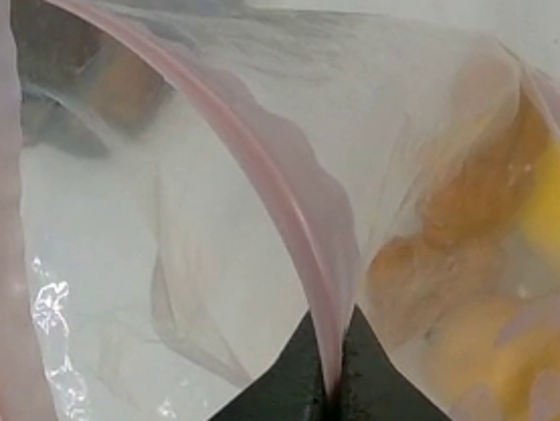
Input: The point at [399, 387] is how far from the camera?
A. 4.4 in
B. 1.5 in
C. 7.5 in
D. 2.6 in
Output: A.
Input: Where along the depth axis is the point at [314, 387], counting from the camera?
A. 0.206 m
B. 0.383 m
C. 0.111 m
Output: C.
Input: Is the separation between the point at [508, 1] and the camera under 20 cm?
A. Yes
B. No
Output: B.
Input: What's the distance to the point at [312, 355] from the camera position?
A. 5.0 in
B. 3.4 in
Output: A.
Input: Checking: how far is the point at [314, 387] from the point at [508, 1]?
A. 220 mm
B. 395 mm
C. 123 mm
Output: B.
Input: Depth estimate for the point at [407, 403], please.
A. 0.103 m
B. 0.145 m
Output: A.
